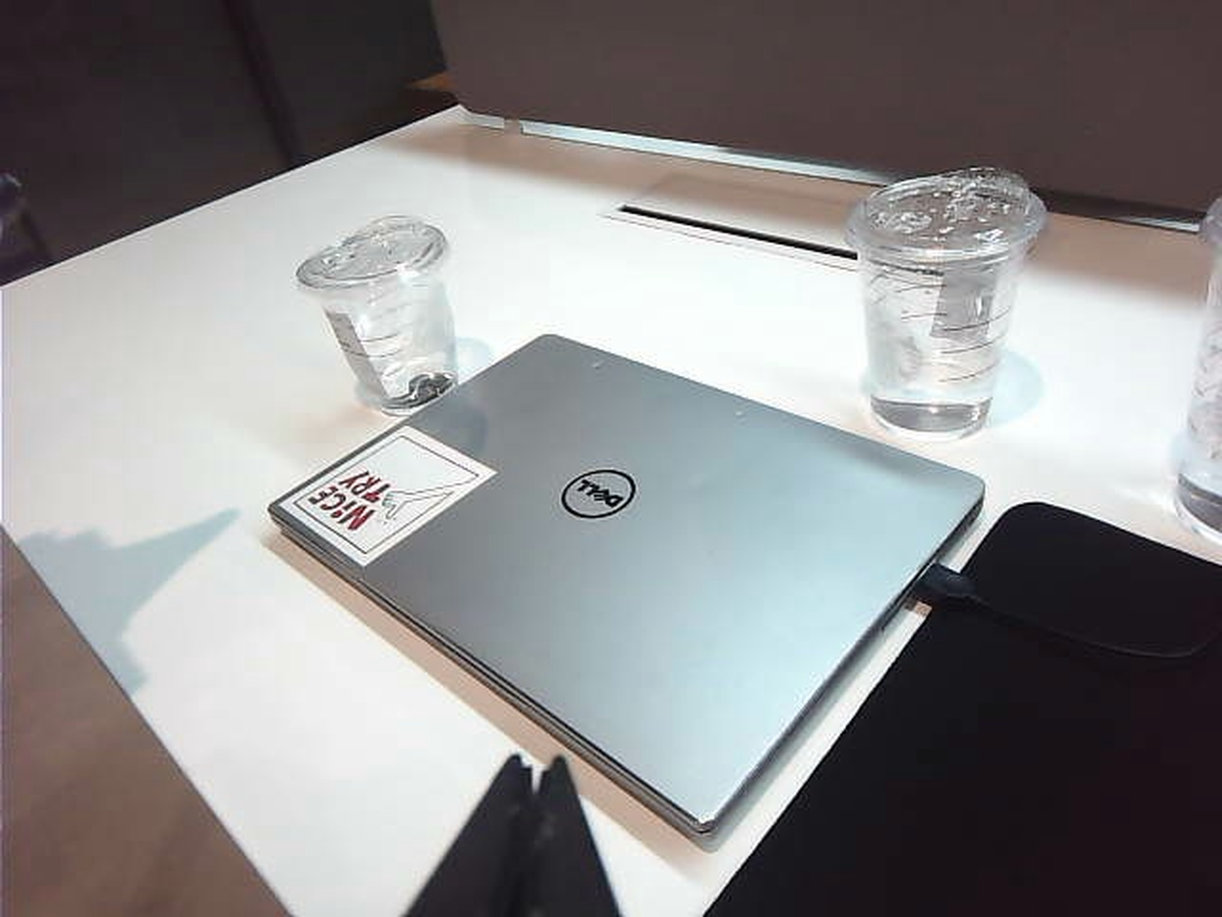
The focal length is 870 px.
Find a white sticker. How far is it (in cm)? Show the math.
Location: (401, 482)
Opposite edges: (319, 536), (449, 449)
Apparent size = √((449 - 319)² + (536 - 449)²) = 156 px
Actual size ≈ 8.9 cm
Distance from the camera = focal length · actual size / apparent size = 870 · 8.9 / 156 = 49.6 cm
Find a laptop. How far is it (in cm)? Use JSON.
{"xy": [652, 553], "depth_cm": 42.2}
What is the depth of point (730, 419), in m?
0.50
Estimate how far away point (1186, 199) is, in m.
0.63
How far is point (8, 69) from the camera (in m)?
1.76
